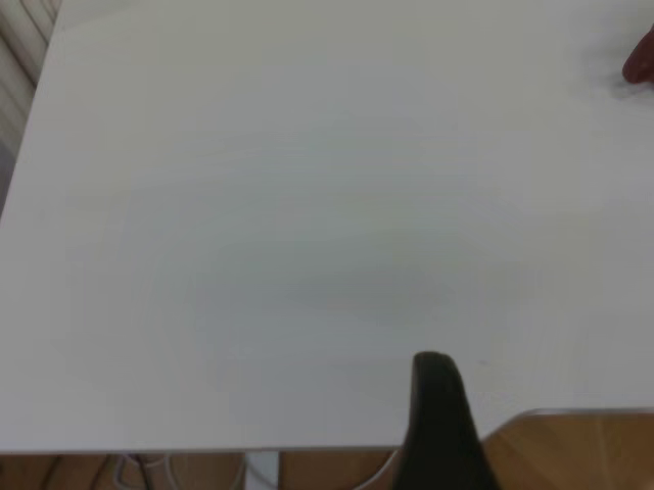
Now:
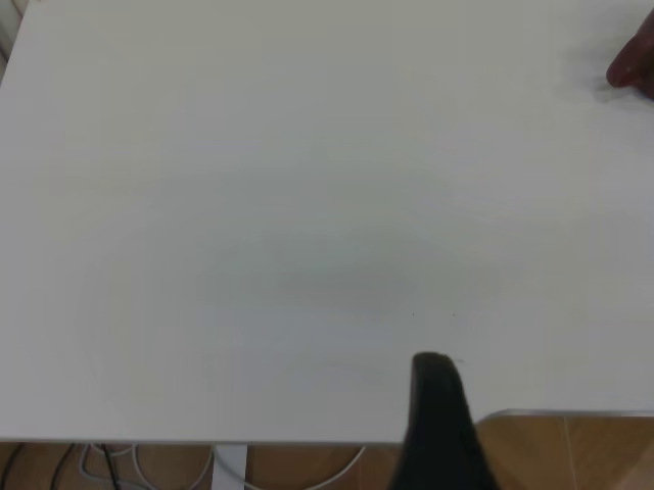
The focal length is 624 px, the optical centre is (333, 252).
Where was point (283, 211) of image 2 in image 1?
[304, 221]
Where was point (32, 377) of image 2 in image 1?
[67, 390]
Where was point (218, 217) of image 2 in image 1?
[240, 229]
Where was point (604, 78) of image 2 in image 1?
[619, 74]
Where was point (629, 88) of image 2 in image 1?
[646, 83]
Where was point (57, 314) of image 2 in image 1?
[90, 329]
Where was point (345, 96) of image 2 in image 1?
[361, 105]
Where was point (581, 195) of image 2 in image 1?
[600, 192]
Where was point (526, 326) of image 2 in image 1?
[549, 325]
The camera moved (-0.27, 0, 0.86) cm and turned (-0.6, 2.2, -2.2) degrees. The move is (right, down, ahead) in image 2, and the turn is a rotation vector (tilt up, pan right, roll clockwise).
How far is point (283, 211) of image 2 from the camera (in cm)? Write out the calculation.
In image 1: (304, 221)
Lens distortion: small
Corrected for the turn = (304, 221) rotated by (0.6, -2.2, 2.2) degrees = (281, 213)
Disparity in x = 281 - 283 = -2 px, too small to triangulate
Estimated depth ~ 52.5 cm
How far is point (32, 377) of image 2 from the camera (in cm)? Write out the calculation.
In image 1: (67, 390)
Lens distortion: small
Corrected for the turn = (67, 390) rotated by (0.6, -2.2, 2.2) degrees = (34, 375)
Disparity in x = 34 - 32 = 2 px, too small to triangulate
Estimated depth ~ 46.3 cm
